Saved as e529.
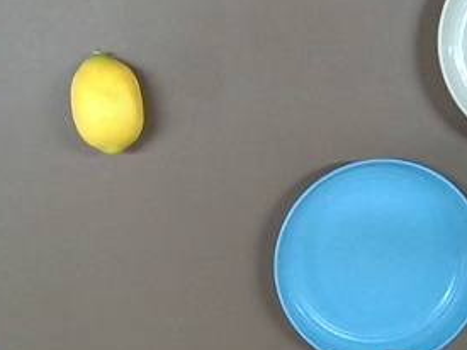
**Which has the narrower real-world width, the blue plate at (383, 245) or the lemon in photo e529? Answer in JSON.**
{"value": "lemon"}

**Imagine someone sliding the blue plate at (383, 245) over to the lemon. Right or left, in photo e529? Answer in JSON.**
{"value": "left"}

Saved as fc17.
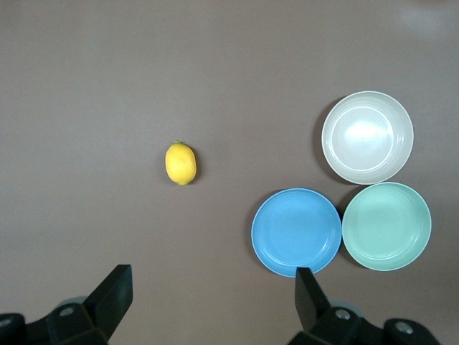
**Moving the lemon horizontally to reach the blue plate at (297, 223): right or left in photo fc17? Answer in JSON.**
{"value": "right"}

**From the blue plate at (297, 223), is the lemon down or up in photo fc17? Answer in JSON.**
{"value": "up"}

